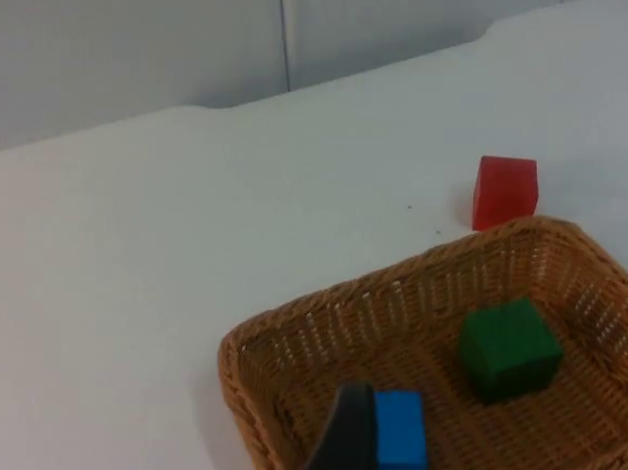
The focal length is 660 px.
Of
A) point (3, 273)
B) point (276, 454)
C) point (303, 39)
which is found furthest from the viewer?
point (303, 39)

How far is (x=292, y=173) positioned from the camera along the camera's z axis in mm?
664

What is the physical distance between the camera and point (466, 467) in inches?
16.98

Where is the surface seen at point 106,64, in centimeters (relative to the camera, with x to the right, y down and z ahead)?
(-20.9, -17.3, 68.3)

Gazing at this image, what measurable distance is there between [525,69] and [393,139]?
0.213 m

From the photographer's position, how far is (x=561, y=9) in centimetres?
90.0

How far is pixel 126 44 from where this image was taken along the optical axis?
67.9 cm

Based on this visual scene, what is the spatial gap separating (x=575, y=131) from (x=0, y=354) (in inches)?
22.91

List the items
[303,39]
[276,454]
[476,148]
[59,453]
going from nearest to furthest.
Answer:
[276,454]
[59,453]
[476,148]
[303,39]

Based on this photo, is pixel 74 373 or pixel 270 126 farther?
pixel 270 126

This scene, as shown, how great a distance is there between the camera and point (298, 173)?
2.177ft

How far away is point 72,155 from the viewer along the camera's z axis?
69.4 centimetres

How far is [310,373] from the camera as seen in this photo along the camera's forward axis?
1.579 feet

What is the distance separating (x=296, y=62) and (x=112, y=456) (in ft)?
1.632

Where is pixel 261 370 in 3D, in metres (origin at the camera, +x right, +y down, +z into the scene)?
(-0.036, 0.094, 0.459)

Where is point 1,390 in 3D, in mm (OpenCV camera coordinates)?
(-228, 114, 493)

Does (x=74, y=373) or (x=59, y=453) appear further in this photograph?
(x=74, y=373)

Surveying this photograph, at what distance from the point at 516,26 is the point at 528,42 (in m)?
0.044

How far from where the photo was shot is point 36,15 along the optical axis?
621 mm

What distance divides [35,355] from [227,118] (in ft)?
1.098

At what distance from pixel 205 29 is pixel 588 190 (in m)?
0.419

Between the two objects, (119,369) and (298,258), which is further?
(298,258)

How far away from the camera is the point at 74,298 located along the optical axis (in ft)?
1.821
